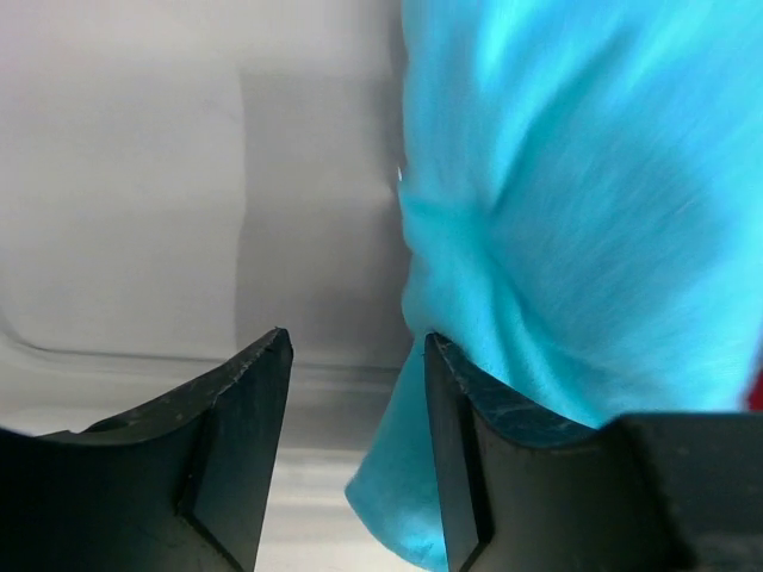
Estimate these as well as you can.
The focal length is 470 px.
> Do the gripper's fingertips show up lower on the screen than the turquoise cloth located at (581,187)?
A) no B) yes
B
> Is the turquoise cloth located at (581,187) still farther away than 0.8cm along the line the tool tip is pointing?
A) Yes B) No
A
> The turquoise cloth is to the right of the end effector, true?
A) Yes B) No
A
